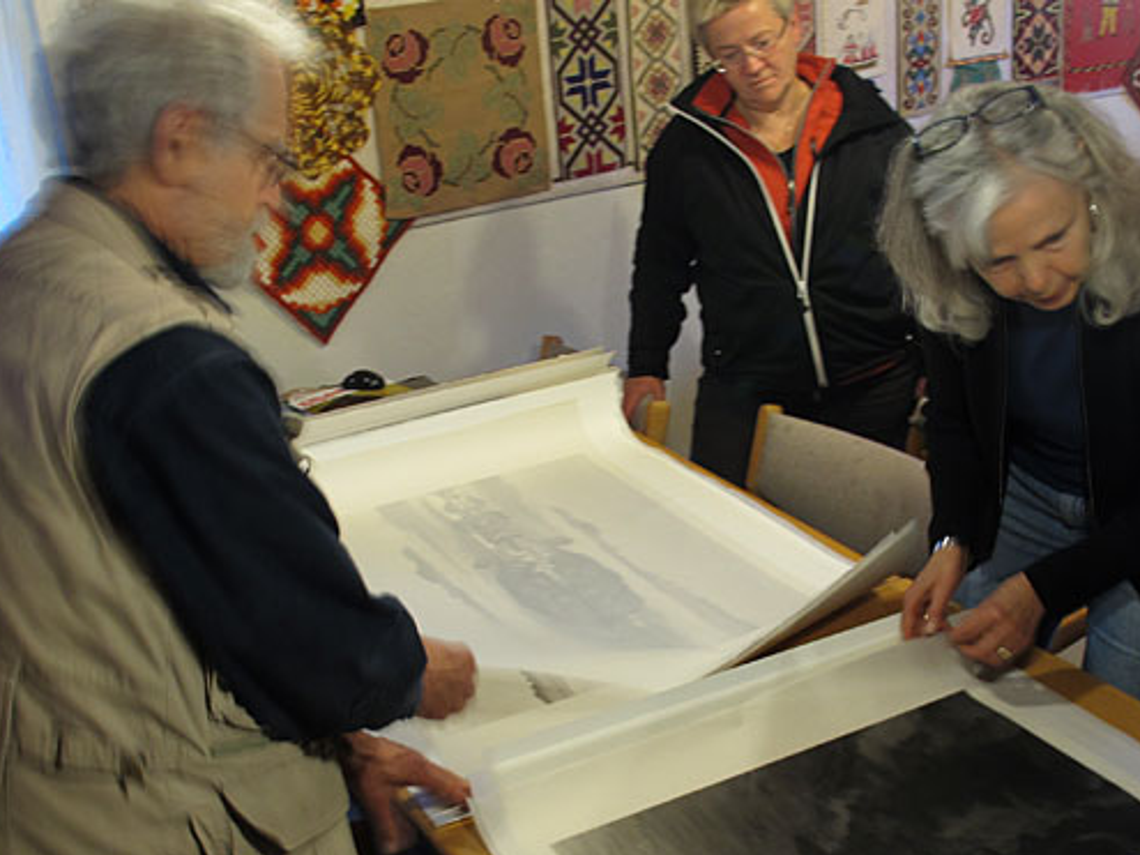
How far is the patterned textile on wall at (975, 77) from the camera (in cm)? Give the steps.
Edge pixels: (950, 79), (1002, 65)
Real size ≈ 15.9 cm
Size in the image = √((1002 − 950)² + (79 − 65)²) = 54 px
Focal length ≈ 1350 px
Distance = focal length × real size ÷ size in the image = 1350 × 15.9 ÷ 54 = 397.5 cm
